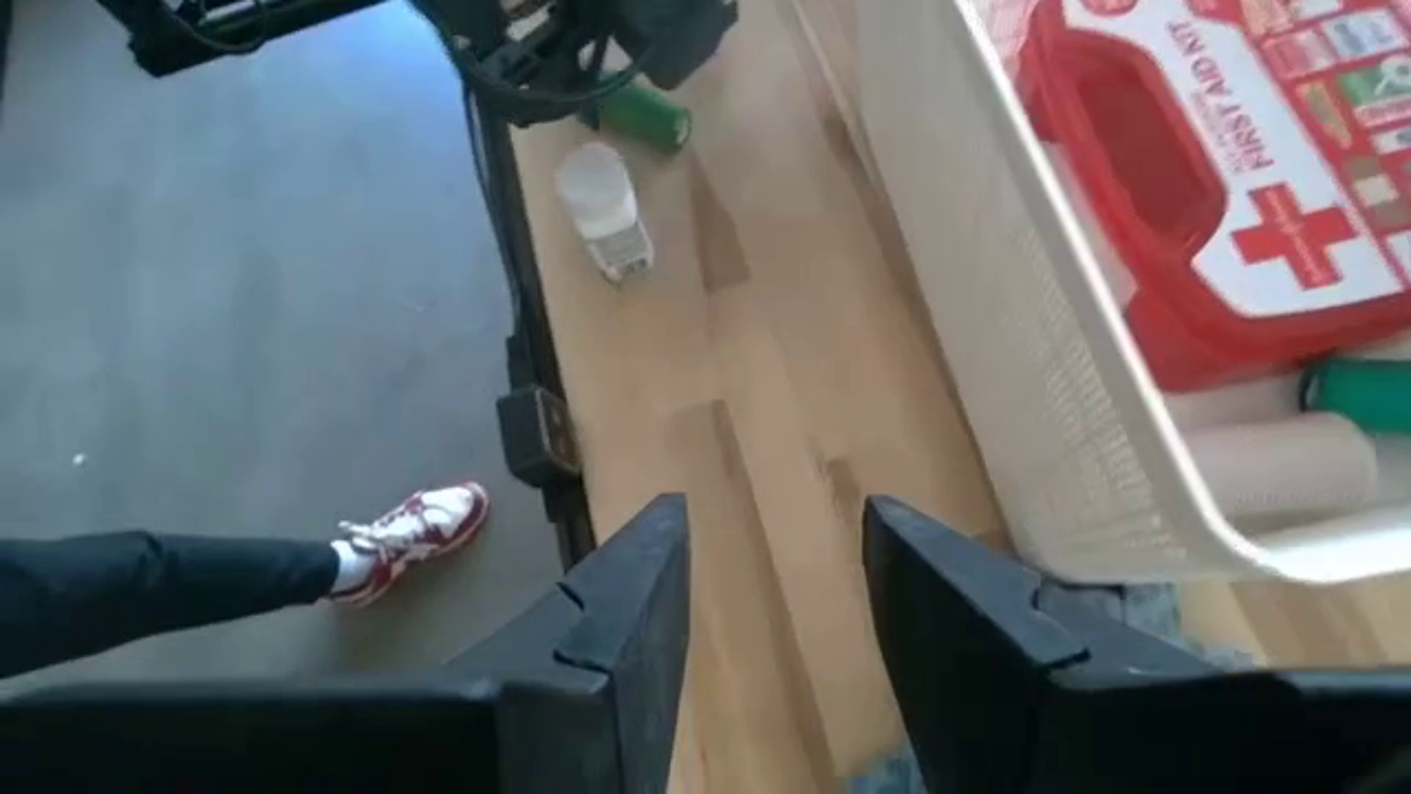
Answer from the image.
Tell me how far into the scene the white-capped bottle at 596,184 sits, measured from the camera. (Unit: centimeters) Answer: approximately 39.9 cm
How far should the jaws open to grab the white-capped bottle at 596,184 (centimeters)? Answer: approximately 3.5 cm
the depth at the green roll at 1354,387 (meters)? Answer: approximately 0.343 m
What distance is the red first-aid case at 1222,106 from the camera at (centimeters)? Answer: approximately 35.6 cm
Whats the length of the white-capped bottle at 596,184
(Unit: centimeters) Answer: approximately 7.9 cm
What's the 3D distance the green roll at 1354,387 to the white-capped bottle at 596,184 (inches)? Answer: approximately 15.6 in
